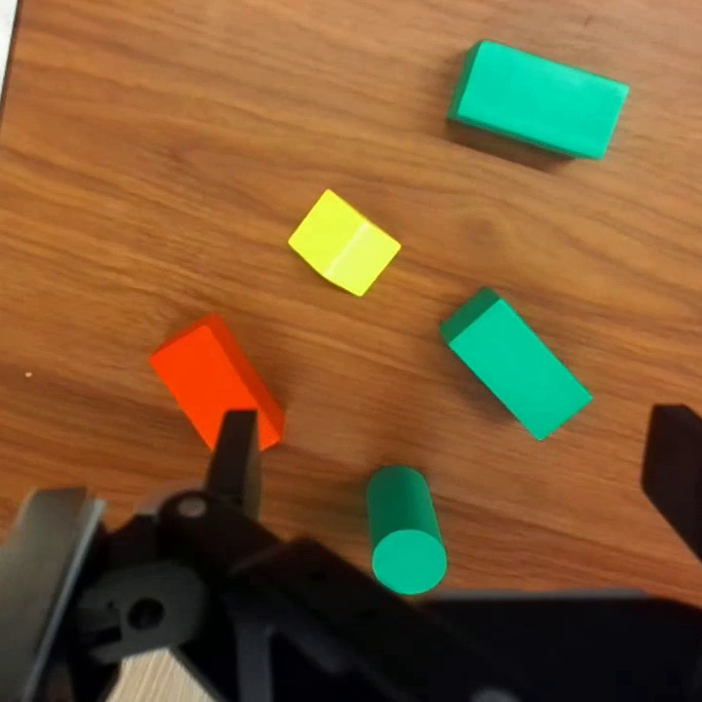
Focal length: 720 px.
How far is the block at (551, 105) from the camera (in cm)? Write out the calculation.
Physical span ≈ 6.4 cm
Edge pixels: (461, 76), (614, 126)
Span in pixels = sqrt((614 - 461)^2 + (126 - 76)^2) = 161 px
Distance = focal length * physical span / span in pixels = 720 * 6.4 / 161 = 28.6 cm
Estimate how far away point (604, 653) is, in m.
0.085
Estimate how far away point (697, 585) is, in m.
0.371
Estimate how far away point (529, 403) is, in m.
0.315
